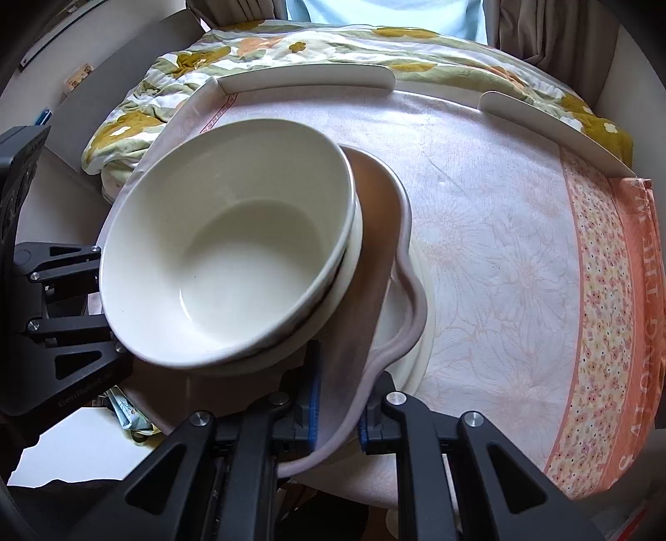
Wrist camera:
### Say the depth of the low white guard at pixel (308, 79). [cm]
25.2 cm

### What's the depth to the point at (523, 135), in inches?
7.8 in

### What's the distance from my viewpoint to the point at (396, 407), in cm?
7.3 cm

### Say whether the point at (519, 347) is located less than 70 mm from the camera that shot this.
no

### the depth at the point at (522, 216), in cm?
17.4 cm

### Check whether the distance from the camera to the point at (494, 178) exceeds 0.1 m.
yes

